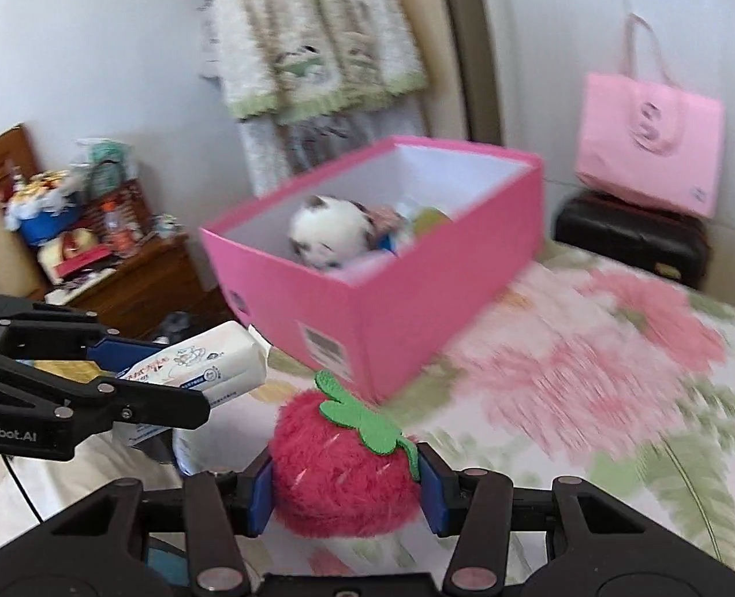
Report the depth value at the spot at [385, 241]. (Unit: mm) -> Its depth is about 445 mm.
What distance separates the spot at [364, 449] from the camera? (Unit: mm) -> Looks like 125 mm.
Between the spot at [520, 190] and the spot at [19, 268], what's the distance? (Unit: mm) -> approx 1359 mm
